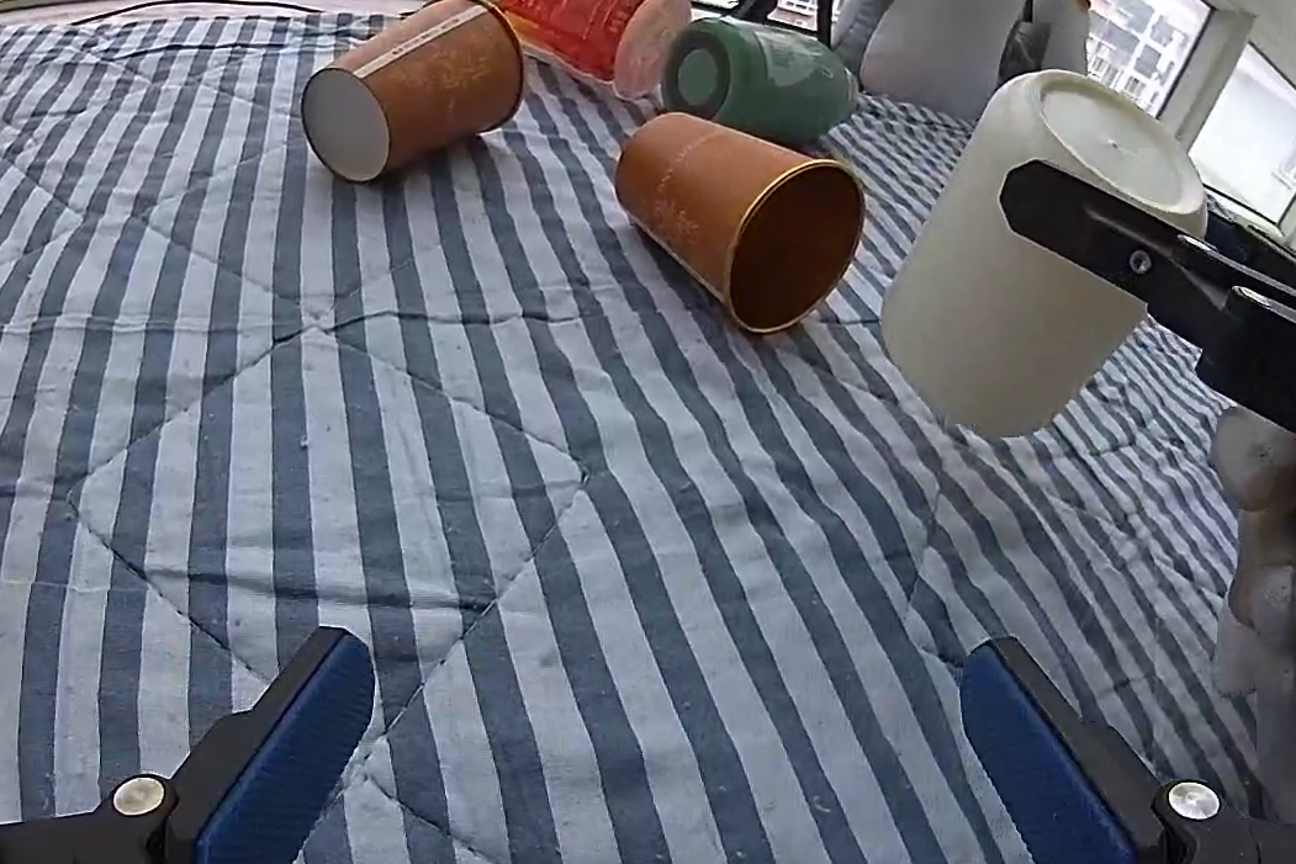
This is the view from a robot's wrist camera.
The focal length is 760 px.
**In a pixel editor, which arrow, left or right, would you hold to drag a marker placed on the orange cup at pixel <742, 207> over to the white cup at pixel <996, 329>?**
right

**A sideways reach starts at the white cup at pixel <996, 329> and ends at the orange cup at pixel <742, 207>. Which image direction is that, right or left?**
left

